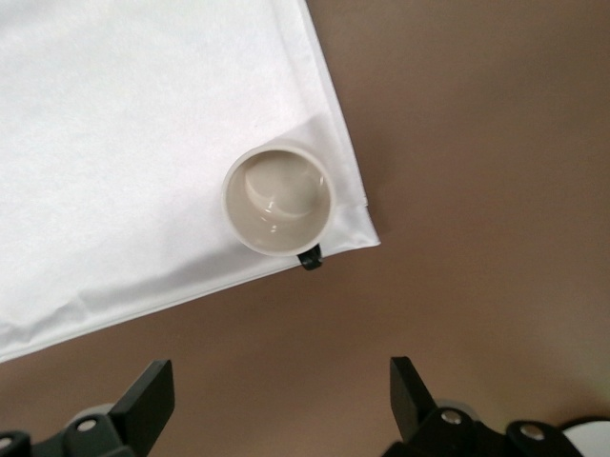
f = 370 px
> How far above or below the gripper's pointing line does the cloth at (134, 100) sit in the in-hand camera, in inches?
up: 6.4 inches
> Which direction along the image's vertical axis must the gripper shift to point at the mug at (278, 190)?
up
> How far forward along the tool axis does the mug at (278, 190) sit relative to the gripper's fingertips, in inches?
roughly 9.0 inches
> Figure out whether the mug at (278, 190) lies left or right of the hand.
left
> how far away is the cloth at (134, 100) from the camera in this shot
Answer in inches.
roughly 14.1 inches
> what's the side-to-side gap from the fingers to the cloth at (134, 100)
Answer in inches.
left: 6.1 inches
